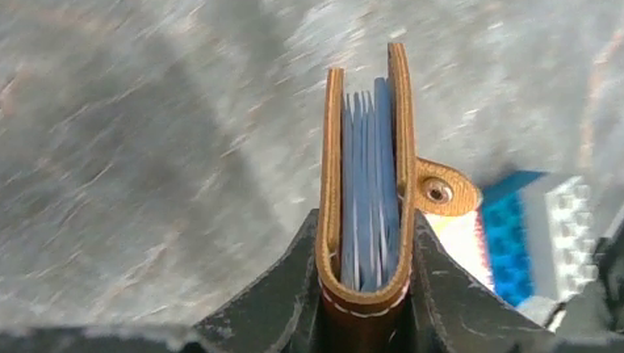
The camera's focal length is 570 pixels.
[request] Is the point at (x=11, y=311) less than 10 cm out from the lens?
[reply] No
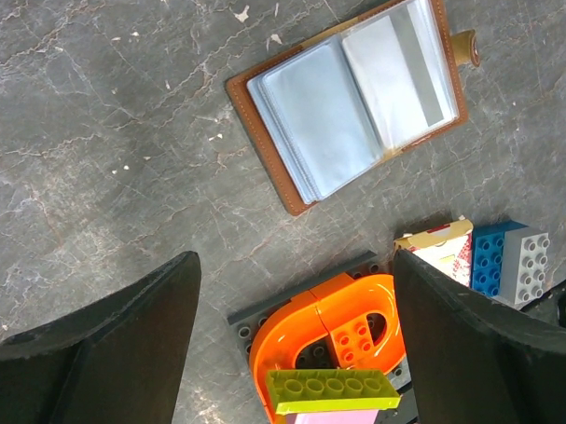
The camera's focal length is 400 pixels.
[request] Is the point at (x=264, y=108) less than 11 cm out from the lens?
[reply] No
